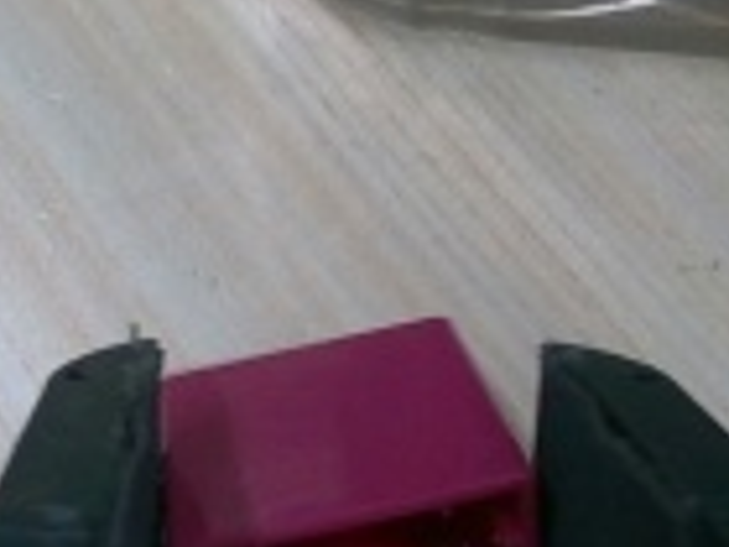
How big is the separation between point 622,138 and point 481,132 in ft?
0.055

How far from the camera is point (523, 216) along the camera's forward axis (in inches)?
5.46

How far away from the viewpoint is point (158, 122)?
14.2 centimetres

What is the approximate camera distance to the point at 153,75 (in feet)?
0.475

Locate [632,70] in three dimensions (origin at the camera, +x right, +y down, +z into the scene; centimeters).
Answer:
(3.3, -2.5, 14.6)

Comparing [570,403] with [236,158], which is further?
[236,158]

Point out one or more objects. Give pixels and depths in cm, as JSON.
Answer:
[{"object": "small magenta plastic building block", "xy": [351, 518], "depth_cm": 8.1}]

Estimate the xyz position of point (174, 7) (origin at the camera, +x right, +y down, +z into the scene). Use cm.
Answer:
(-2.5, -3.4, 14.8)

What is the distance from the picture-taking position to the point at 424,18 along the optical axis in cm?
14.6

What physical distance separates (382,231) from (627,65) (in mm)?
38

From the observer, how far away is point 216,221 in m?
0.138

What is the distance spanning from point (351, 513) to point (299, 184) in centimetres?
6.5

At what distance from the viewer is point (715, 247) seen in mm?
138

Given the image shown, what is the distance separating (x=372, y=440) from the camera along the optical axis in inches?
3.45

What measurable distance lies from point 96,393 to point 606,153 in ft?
0.254

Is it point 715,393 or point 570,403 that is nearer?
point 570,403

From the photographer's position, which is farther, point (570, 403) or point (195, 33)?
point (195, 33)

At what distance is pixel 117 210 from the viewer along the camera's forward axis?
0.453 ft
